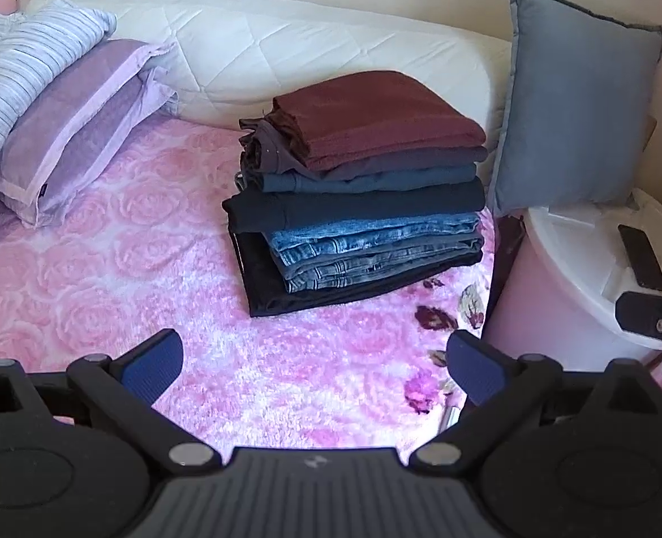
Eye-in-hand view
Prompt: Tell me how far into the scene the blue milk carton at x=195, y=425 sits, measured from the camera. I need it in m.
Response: I can't see the blue milk carton here.

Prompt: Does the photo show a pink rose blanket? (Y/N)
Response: Y

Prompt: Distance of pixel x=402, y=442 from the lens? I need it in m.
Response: approx. 0.463 metres

